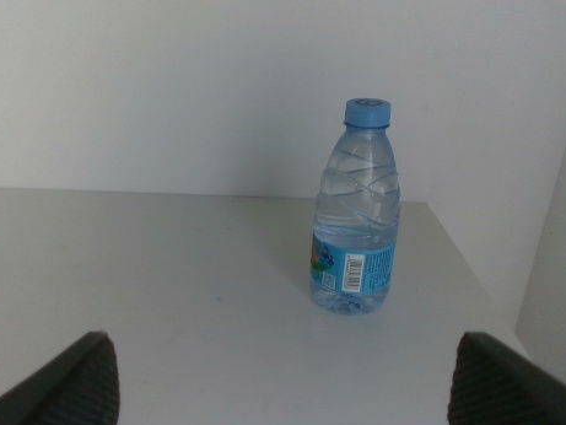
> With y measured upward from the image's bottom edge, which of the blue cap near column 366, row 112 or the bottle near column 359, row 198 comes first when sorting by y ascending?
the bottle
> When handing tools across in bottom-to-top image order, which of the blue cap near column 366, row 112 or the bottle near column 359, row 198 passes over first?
the bottle
